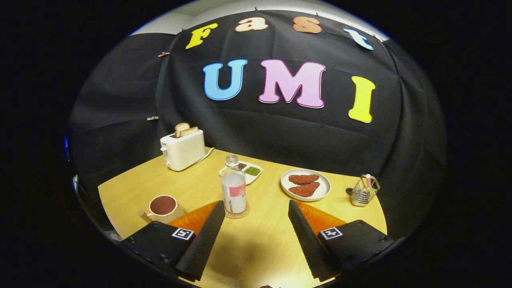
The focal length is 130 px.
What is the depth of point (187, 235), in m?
0.060
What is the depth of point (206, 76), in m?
0.675
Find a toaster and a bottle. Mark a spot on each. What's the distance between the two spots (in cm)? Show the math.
Toaster: pixel (182, 149), depth ≈ 49.6 cm
Bottle: pixel (232, 175), depth ≈ 26.3 cm
Difference across the image ≈ 28.2 cm
Depth difference = 49.6 − 26.3 = 23.3 cm
Total distance = √(difference across the image² + depth difference²) = √(28.2² + 23.3²) = 36.6 cm
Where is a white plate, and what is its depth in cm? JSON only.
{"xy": [322, 190], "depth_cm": 40.3}
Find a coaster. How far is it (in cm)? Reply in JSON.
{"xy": [230, 215], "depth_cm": 29.3}
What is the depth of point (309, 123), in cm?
61.6
